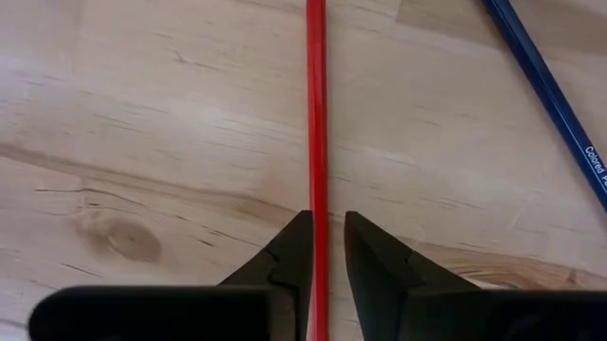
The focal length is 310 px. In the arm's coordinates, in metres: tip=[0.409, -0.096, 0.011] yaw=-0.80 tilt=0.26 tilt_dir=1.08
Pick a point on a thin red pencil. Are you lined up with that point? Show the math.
Thin red pencil: pixel (317, 113)
Where the gripper would land: (333, 213)
Error right in the picture: about -0.007 m
Error up in the picture: about 0.042 m
Picture right, in the arm's axes = (cos(yaw), sin(yaw)) = (cos(-0.80), sin(-0.80)) = (0.697, -0.717)
Picture up, in the arm's axes = (-sin(yaw), cos(yaw)) = (0.717, 0.697)
Move = error right * picture right + error up * picture up = -0.007 * (0.697, -0.717) + 0.042 * (0.717, 0.697) = (0.025, 0.034) m
Target = tip + move = (0.409, -0.096) + (0.025, 0.034) = (0.434, -0.062) m
Length of the move = sqrt(0.025^2 + 0.034^2) = 0.042 m
Lined up (within 0.02 m)? 0.042 >= 0.02, so no
